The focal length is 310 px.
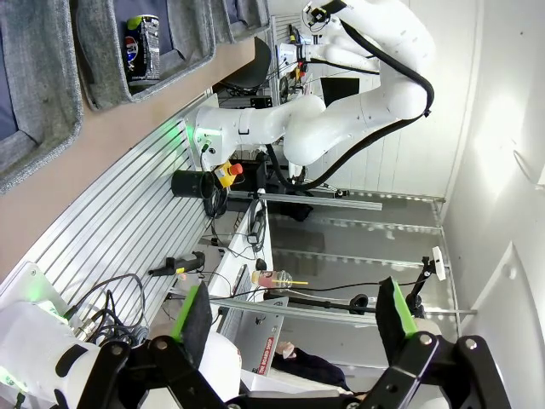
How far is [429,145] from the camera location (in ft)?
10.92

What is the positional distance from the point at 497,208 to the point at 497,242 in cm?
29.9

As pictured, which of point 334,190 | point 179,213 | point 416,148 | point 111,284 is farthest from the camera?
point 334,190

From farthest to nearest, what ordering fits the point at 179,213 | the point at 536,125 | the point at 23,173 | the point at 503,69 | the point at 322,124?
the point at 503,69 > the point at 536,125 > the point at 179,213 > the point at 322,124 > the point at 23,173

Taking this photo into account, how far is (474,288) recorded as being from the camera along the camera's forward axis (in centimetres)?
242.2

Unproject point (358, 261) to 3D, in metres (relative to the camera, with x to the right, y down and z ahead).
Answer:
(0.921, 0.584, 3.307)

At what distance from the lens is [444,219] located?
3514 mm

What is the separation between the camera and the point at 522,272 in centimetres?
167.8

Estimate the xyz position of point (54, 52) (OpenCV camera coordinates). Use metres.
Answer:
(-0.227, -0.161, 0.230)

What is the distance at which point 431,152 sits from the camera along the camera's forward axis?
11.083 feet

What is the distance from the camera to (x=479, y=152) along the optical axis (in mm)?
2637

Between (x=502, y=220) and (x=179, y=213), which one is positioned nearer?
(x=179, y=213)

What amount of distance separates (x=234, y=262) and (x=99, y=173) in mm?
726

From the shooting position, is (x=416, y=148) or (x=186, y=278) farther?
(x=416, y=148)

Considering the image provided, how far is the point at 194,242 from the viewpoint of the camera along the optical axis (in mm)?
1021

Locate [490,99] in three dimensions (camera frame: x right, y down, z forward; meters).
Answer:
(2.094, -1.059, 2.341)

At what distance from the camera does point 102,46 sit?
29.7 cm

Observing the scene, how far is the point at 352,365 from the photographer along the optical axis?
2.48 meters

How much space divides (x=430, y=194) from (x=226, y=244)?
3378mm

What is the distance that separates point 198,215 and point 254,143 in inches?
12.37

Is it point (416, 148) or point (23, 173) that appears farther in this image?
point (416, 148)

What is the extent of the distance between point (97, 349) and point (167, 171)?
57.6cm

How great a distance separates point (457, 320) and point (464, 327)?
0.11 meters
